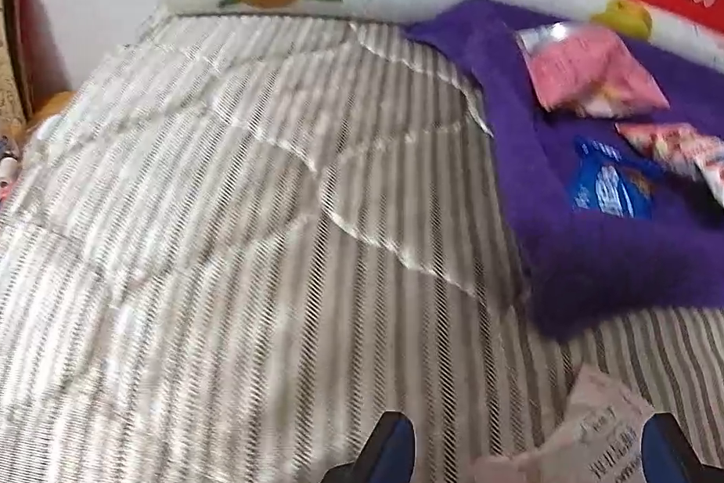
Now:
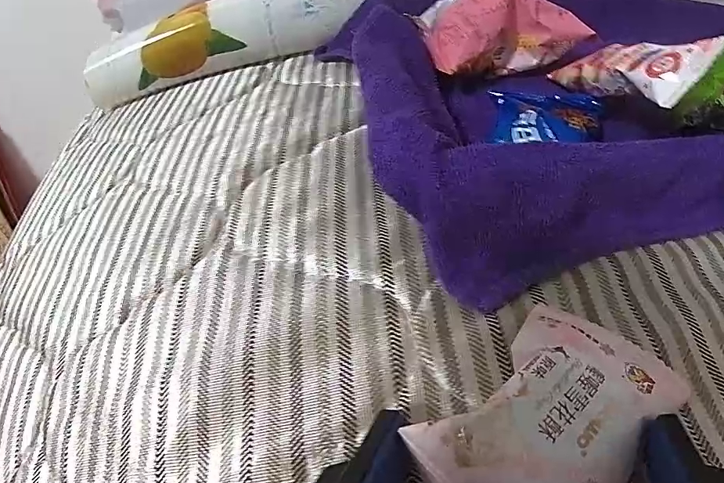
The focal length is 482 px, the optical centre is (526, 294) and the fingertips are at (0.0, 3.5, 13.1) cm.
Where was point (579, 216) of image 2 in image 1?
[643, 284]
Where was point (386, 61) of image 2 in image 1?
[502, 83]
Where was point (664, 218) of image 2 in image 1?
[696, 292]
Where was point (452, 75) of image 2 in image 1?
[547, 109]
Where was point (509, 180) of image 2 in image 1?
[610, 246]
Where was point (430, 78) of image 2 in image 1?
[532, 108]
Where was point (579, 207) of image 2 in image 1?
[645, 278]
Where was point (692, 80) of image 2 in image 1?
out of view
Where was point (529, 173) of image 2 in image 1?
[623, 244]
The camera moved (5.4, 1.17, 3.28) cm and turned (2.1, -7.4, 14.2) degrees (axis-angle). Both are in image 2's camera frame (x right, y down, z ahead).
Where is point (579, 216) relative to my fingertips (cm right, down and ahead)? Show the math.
In image 1: (643, 284)
Lens distortion: small
With the camera's turn undone = (643, 284) rotated by (-2.1, 7.4, -14.2) degrees = (706, 264)
Disparity in x = 706 - 579 = 127 px
Pixels from centre = 706 - 526 = 180 px
Depth = (focal length × move right - pixels from centre × move ahead) / disparity = (482 × 5.4 - 180 × 3.28) / 127 = (2602.8 - 590.4) / 127 = 2012.4 / 127 = 15.8 cm
Right of the camera = (x - centre x) × depth / focal length = (579 - 526) × 15.8 / 482 = 1.7 cm
Down from the camera = (y - centre y) × depth / focal length = (216 - 294) × 15.8 / 482 = -2.6 cm
Offset = (right, down, depth) - fingertips = (1.7, -2.6, 15.8) - (0.0, 3.5, 13.1) = (1.7, -6.1, 2.7) cm
Between the fingers? no
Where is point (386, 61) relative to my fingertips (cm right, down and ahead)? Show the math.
In image 1: (502, 83)
Lens distortion: too large to triangulate
Estimated depth ≈ 17.5 cm
Right of the camera ≈ -5.8 cm
Down from the camera ≈ -9.5 cm
Offset = (right, down, depth) - fingertips = (-5.8, -9.5, 17.5) - (0.0, 3.5, 13.1) = (-5.8, -13.0, 4.4) cm
Between the fingers? no
